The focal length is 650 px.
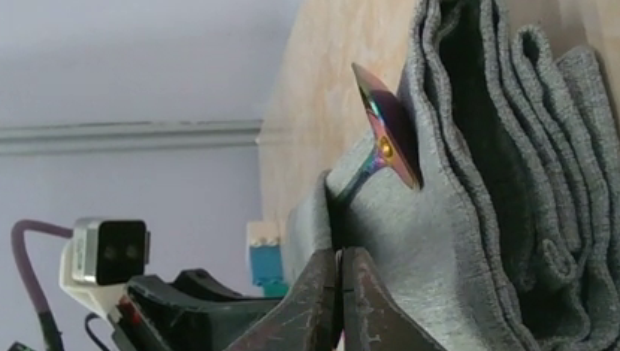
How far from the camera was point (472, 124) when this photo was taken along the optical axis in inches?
5.49

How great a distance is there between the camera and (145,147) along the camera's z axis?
88.2 centimetres

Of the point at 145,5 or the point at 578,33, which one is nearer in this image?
the point at 578,33

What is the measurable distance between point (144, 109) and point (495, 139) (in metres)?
0.718

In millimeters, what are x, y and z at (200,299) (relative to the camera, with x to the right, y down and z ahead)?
(-66, 76, 402)

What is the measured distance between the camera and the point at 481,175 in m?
0.137

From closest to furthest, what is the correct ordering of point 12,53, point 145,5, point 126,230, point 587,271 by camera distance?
point 587,271 < point 126,230 < point 145,5 < point 12,53

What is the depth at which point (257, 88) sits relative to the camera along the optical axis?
752mm

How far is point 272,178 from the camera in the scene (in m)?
0.727

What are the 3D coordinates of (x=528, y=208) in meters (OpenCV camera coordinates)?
(0.044, 0.007, 0.127)

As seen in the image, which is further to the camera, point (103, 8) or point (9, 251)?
point (9, 251)

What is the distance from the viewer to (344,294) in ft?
0.372

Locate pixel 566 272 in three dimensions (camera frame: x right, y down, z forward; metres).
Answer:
(0.049, 0.019, 0.120)

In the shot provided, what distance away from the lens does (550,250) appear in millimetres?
121

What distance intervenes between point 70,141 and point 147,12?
35.9 centimetres

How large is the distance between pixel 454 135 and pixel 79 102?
0.703m

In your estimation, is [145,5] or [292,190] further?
[292,190]

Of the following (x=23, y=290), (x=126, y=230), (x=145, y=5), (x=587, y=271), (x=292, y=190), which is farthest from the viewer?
(x=23, y=290)

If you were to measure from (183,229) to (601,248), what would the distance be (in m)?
0.791

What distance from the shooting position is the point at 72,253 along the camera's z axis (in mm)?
419

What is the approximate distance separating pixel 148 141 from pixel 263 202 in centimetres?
17.9

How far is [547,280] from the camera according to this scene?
0.404 feet

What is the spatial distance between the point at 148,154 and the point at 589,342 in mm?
821
